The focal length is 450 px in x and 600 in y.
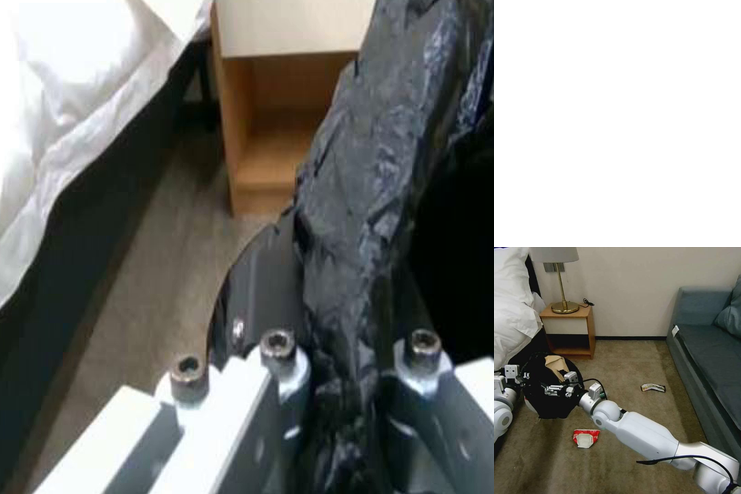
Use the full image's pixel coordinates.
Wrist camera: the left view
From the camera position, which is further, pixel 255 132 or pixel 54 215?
pixel 255 132

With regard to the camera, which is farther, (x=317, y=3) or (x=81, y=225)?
(x=317, y=3)

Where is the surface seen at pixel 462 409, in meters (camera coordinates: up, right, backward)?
(-0.022, 0.040, -0.079)

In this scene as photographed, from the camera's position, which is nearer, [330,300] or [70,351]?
[330,300]

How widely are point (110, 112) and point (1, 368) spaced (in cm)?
23.3

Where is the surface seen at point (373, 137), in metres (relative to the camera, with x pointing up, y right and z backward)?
(0.020, 0.031, -0.105)

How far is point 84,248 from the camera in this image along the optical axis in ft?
1.938

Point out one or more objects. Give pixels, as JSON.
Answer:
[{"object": "nightstand", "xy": [281, 52]}]

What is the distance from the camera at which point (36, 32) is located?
0.413 metres

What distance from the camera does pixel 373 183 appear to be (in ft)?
0.325

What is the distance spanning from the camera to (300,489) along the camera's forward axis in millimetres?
95

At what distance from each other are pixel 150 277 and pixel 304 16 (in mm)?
493

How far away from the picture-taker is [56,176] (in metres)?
0.458

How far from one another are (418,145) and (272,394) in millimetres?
52

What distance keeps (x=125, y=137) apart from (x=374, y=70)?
628 millimetres

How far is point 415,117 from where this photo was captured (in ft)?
0.328

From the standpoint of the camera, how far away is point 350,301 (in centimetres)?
9.3

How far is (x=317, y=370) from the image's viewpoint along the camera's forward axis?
0.315 feet
